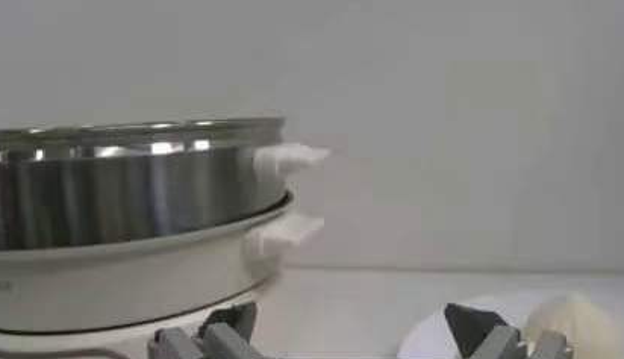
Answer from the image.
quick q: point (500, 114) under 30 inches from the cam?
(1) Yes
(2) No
1
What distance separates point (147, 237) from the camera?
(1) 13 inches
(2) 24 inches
1
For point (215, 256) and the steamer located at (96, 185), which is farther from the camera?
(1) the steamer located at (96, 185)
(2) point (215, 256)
2
